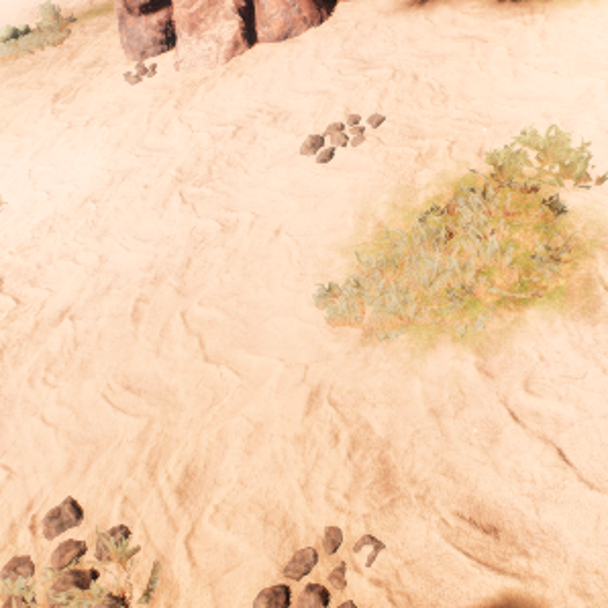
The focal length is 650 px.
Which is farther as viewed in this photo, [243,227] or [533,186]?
[243,227]

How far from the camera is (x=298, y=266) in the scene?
12.7ft

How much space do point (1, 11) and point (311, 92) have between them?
8908 millimetres

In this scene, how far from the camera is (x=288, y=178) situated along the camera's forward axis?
15.1ft

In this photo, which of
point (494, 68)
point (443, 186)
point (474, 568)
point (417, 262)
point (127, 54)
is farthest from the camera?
point (127, 54)

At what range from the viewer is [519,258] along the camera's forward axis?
326 cm

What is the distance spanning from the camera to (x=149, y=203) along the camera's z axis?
5017mm

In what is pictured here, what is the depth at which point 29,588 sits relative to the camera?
9.49 feet

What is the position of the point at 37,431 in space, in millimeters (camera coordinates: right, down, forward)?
(-1311, 616, 3627)

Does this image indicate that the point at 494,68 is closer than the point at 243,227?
No

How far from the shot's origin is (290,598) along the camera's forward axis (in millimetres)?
2525

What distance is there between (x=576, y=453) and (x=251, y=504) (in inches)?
52.3

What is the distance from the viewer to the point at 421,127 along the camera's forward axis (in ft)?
14.9

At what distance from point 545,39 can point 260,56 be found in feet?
9.71

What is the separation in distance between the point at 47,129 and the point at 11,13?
20.5 ft

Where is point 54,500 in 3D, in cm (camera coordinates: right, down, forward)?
(-110, 86, 327)

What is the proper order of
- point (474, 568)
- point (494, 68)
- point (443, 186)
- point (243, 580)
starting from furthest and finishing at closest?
point (494, 68) → point (443, 186) → point (243, 580) → point (474, 568)

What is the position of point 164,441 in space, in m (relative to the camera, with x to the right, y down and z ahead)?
(-0.63, 0.62, 3.29)

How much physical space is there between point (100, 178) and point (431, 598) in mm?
4383

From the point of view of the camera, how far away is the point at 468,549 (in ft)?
7.78

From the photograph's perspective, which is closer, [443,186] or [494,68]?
[443,186]

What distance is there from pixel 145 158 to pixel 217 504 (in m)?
3.49

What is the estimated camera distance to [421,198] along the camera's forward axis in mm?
3925
